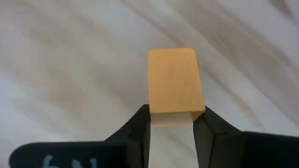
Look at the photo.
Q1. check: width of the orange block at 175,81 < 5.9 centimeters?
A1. yes

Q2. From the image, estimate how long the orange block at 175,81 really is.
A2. 5.4 centimeters

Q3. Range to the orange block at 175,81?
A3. 8.7 centimeters

